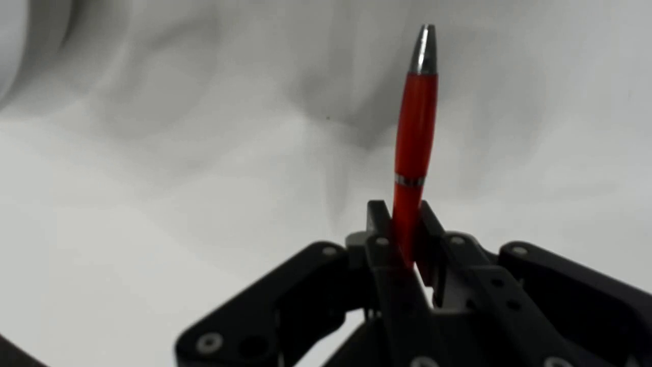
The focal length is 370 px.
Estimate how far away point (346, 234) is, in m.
0.246
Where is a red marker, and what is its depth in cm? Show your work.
Location: (415, 134)
Endpoints: (397, 141), (431, 146)
Apparent span = √((431 - 397)² + (146 - 141)²) = 34 px
Real span ≈ 1.3 cm
Distance = focal length × real span / apparent span = 370 × 1.3 / 34 = 14.1 cm
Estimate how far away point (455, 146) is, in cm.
21.6
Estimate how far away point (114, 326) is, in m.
0.297
